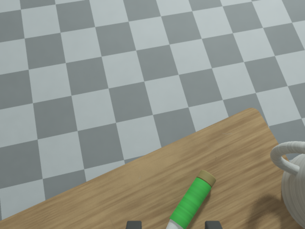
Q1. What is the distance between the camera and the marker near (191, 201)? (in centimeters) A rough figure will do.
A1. About 27 centimeters.

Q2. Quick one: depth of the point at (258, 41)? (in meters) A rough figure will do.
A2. About 0.36 meters.

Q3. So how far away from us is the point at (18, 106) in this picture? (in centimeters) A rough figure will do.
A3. About 31 centimeters.

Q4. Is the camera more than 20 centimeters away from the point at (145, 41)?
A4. Yes.

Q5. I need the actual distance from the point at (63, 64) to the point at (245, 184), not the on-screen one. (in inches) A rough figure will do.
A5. About 9 inches.

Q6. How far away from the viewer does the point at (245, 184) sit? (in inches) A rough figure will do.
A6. About 12 inches.

